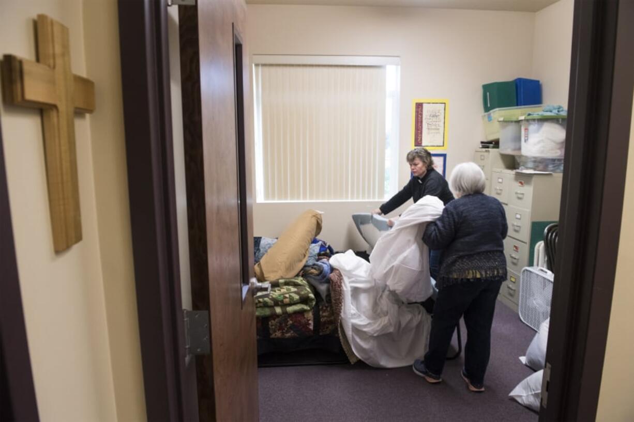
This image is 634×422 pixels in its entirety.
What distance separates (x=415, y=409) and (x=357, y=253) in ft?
5.95

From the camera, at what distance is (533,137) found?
3.34 meters

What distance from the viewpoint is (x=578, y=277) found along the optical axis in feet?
3.07

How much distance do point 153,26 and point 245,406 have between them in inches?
46.3

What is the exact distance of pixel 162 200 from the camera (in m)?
0.77

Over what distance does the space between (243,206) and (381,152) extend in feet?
9.36

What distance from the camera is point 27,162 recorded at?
57cm

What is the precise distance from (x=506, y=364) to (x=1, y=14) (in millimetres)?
3008

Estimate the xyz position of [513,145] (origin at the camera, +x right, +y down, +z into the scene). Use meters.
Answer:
(1.74, -0.58, 3.63)

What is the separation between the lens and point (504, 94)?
389 centimetres

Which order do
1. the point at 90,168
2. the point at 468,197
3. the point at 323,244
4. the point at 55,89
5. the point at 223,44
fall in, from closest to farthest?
the point at 55,89, the point at 90,168, the point at 223,44, the point at 468,197, the point at 323,244

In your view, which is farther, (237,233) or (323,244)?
(323,244)

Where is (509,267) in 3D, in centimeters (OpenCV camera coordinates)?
(171, 51, 365)

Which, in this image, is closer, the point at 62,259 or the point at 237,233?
the point at 62,259

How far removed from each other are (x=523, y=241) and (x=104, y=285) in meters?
3.43

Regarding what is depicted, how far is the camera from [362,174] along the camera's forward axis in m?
4.08

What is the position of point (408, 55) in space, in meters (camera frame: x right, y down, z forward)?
(0.87, -1.49, 3.92)

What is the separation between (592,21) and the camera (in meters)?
0.85

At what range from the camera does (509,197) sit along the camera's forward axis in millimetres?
3643

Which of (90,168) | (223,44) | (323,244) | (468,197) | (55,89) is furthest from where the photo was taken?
(323,244)

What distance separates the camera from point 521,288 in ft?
10.8

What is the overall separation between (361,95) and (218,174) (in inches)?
126
